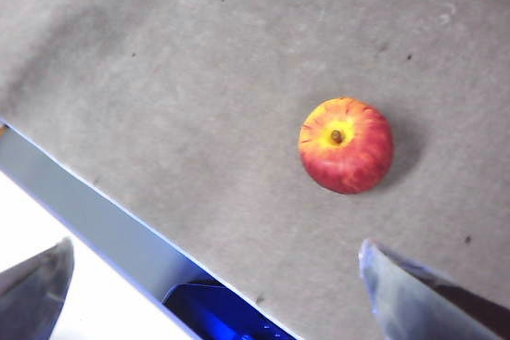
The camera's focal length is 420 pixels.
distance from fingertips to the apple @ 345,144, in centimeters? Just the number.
19.8
